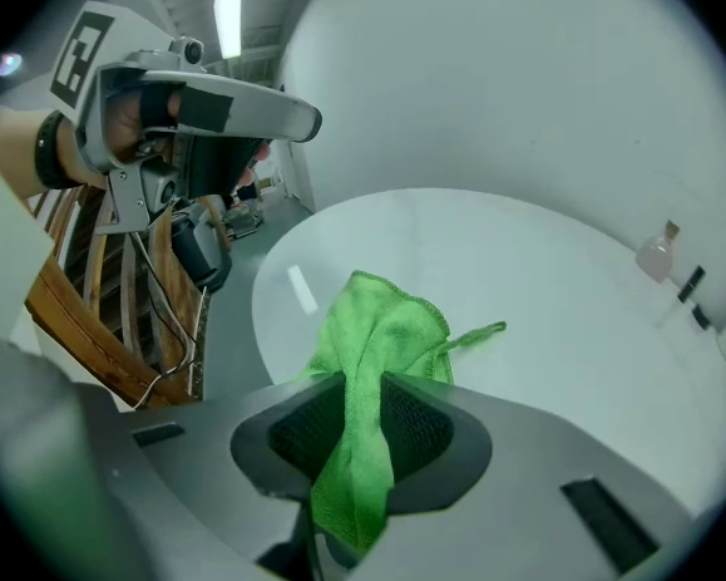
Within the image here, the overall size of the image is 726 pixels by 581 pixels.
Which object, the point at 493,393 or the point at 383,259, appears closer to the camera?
the point at 493,393

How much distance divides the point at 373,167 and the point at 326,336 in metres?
1.063

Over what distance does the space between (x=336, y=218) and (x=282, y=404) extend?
31.3cm

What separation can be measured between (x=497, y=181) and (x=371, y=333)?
1.928 ft

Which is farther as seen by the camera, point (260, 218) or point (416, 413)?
point (260, 218)

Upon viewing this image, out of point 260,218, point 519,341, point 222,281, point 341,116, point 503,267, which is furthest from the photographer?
point 260,218

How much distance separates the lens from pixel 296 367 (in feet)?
0.418

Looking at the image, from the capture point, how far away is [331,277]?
19.9 centimetres

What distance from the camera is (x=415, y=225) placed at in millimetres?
278

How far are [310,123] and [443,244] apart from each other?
0.202 m

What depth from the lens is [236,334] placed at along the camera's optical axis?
3.684 ft

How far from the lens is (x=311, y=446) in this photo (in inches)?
2.84

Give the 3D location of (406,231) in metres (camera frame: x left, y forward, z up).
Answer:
(-0.064, 0.264, 0.086)

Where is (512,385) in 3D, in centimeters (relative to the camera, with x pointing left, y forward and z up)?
(-9.8, 9.8, -6.4)

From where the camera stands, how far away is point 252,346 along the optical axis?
1.050m

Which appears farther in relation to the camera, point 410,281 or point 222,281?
point 222,281

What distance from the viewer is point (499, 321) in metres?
0.134

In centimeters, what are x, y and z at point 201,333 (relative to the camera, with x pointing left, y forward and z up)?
(114.6, 109.7, -31.0)

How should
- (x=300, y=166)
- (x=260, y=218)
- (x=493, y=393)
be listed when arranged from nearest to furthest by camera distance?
(x=493, y=393) < (x=300, y=166) < (x=260, y=218)

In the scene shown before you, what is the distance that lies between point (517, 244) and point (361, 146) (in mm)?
1062

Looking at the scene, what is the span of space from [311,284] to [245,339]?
3.888 ft

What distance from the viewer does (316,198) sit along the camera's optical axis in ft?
6.782

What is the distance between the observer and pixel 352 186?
1.205m
